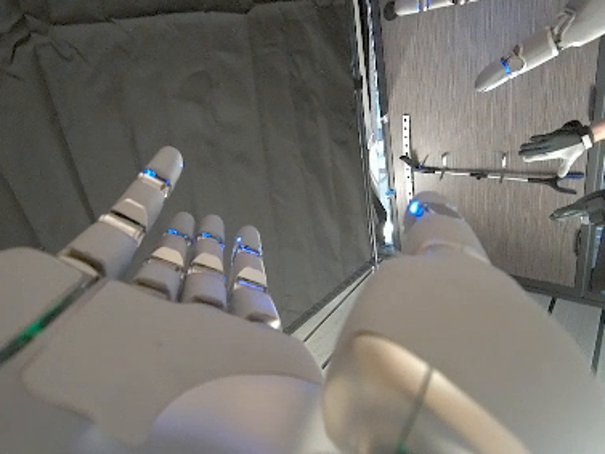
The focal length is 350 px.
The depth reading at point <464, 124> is 166.4 cm.
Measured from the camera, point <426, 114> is 171.6 cm away.
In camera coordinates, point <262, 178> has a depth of 84.2 cm.
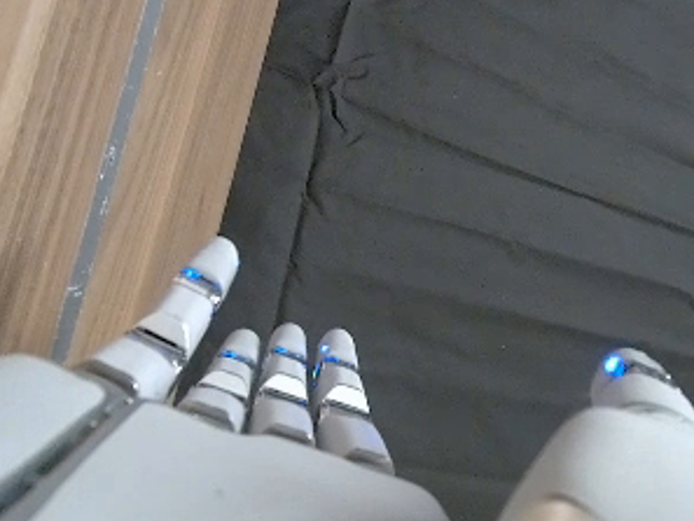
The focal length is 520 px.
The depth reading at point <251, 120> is 62.1 cm.
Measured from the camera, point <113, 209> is 27.4 cm away.
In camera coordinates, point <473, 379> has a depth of 64.4 cm.
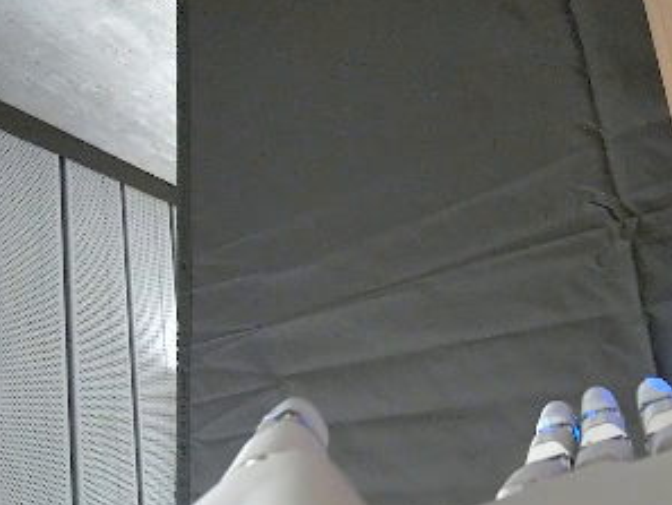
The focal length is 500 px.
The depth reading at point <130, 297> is 180.0 cm.
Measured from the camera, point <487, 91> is 74.6 cm away.
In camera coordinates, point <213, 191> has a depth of 102.9 cm.
